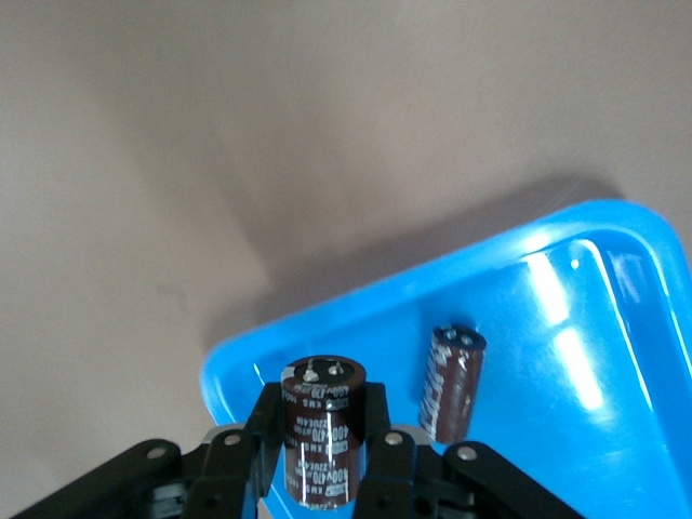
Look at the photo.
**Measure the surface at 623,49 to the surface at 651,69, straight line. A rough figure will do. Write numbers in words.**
Sixteen millimetres

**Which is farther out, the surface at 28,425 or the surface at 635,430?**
The surface at 28,425

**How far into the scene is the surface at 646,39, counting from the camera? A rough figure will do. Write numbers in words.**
One hundred ninety-one millimetres

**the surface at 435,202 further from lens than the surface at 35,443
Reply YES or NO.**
NO

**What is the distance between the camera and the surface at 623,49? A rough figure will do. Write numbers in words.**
One hundred ninety-three millimetres

